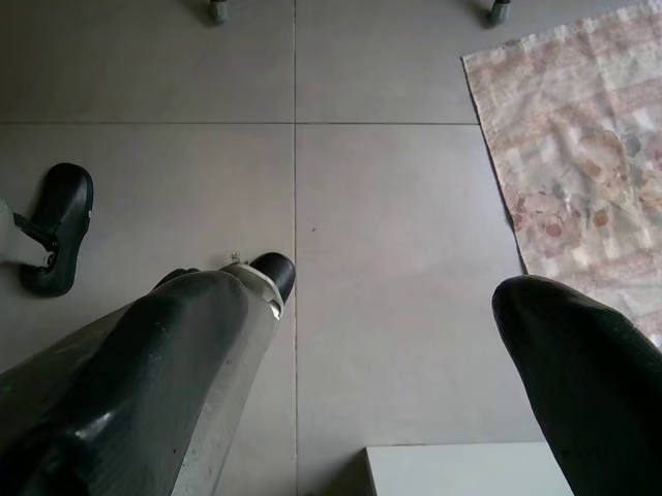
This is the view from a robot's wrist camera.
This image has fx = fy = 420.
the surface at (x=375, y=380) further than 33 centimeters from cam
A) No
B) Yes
B) Yes
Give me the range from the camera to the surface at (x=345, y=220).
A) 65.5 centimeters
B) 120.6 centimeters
A) 65.5 centimeters
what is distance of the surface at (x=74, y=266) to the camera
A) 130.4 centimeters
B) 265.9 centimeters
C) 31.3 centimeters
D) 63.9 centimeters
D) 63.9 centimeters
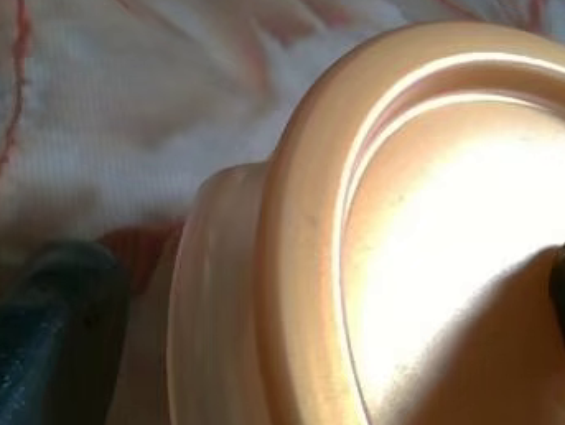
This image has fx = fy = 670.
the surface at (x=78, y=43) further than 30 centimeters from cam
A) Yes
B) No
B) No
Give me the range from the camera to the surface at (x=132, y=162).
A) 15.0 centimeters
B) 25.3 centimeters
A) 15.0 centimeters
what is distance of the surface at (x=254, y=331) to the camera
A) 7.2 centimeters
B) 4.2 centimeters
A) 7.2 centimeters
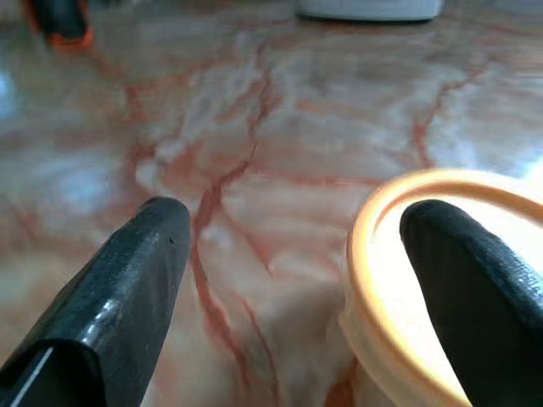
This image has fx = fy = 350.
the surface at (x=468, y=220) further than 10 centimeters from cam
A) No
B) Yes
A) No
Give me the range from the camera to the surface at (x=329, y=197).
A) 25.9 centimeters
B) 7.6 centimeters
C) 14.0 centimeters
A) 25.9 centimeters
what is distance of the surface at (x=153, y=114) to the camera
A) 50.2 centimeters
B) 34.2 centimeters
B) 34.2 centimeters
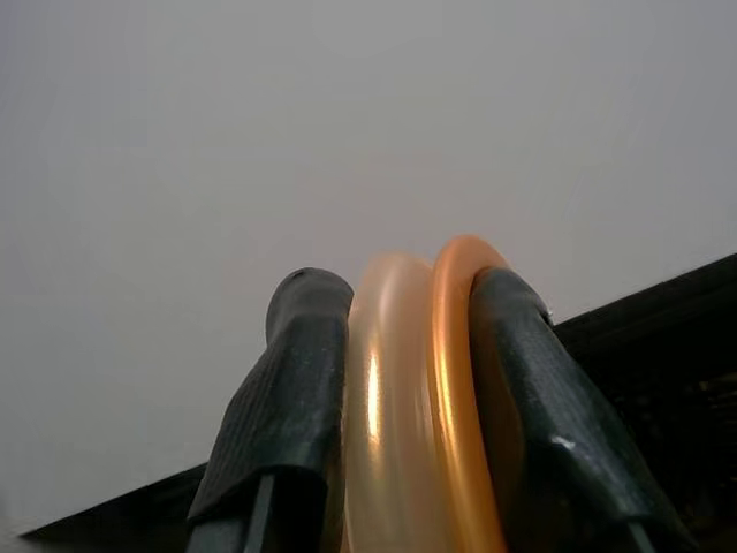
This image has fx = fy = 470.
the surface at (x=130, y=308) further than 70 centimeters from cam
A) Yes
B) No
B) No
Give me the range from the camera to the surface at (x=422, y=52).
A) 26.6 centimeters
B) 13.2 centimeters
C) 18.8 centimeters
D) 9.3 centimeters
A) 26.6 centimeters
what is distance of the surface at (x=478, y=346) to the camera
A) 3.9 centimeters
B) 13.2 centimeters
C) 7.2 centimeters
C) 7.2 centimeters
